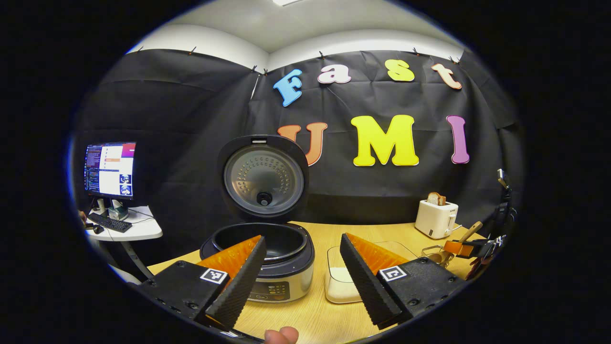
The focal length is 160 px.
Input: What's the z-distance of the spot at [394, 122] from the camera?
A. 146 millimetres B. 299 millimetres C. 612 millimetres
Output: C
Input: Report the depth value at the spot at [240, 200].
A. 745 millimetres B. 359 millimetres
Output: B
Input: Distance of the spot at [333, 261] relative to the spot at [394, 122]?
A. 441 millimetres B. 720 millimetres
Output: B
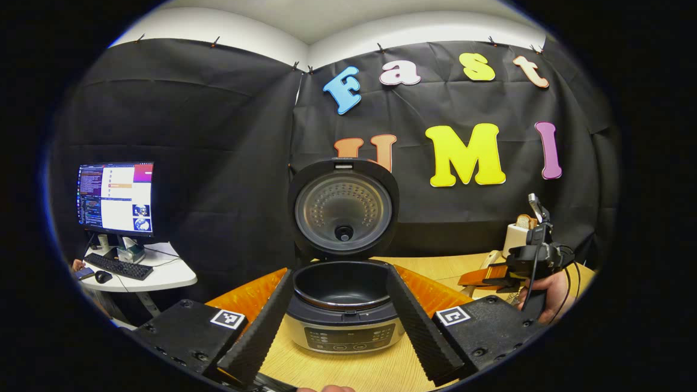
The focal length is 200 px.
Input: What's the z-distance of the spot at [396, 183] from the camera?
A. 106 millimetres B. 228 millimetres C. 335 millimetres D. 155 millimetres
Output: C
Input: Report the depth value at the spot at [381, 186].
A. 198 millimetres B. 341 millimetres
Output: B
Input: Distance of the spot at [430, 251] relative to the spot at [317, 147]?
A. 2216 millimetres B. 1345 millimetres C. 3650 millimetres D. 816 millimetres
Output: D
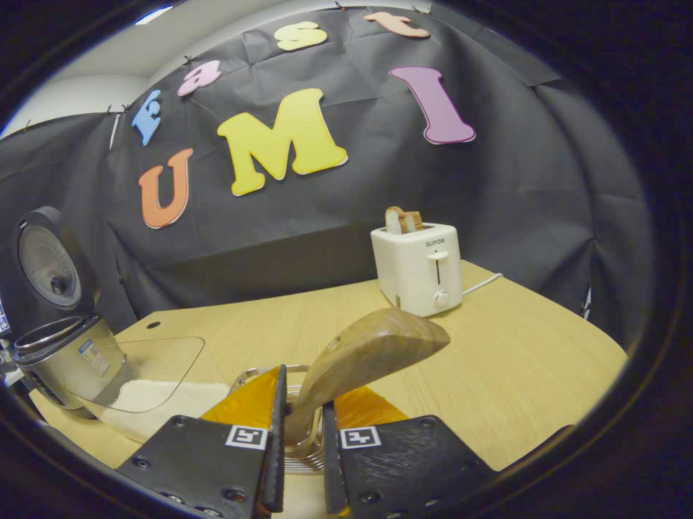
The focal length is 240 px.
Input: What's the z-distance of the spot at [326, 114] from the camera?
A. 283 millimetres B. 514 millimetres
Output: B
Input: Report the depth value at the spot at [380, 138].
A. 747 millimetres B. 508 millimetres C. 1096 millimetres D. 346 millimetres
Output: B
Input: Distance of the spot at [380, 138] relative to the spot at [481, 192]?
A. 150 millimetres B. 297 millimetres C. 587 millimetres
Output: B
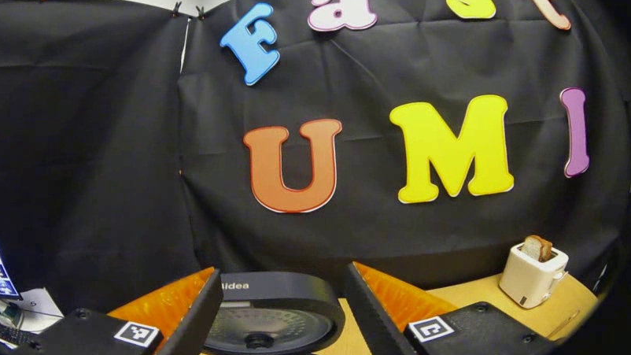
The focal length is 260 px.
Input: What's the z-distance of the spot at [85, 153] from the camera?
A. 524 millimetres B. 1125 millimetres C. 768 millimetres
Output: A
Input: Report the depth value at the spot at [420, 126].
A. 183 millimetres B. 329 millimetres C. 590 millimetres D. 102 millimetres
Output: C
Input: Distance of the spot at [85, 153] relative to the spot at [312, 323]?
A. 2737 millimetres B. 1210 millimetres C. 1820 millimetres D. 804 millimetres
Output: D
